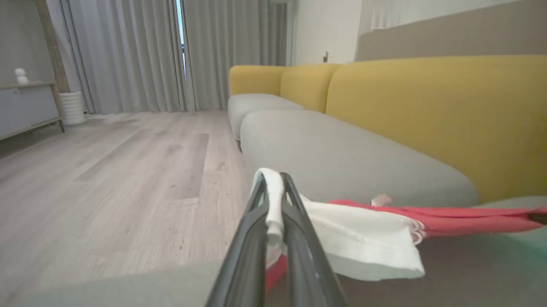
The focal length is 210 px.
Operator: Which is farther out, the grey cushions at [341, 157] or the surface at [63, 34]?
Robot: The surface at [63, 34] is farther.
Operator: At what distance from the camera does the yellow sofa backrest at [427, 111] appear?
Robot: The yellow sofa backrest at [427, 111] sits about 75.2 centimetres away.
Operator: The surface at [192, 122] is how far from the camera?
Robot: 253.9 centimetres.
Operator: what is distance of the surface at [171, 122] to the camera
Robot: Around 251.9 centimetres.
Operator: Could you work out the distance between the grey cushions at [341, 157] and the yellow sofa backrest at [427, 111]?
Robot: Estimated: 43.1 centimetres.
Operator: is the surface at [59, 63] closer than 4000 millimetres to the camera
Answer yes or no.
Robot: yes
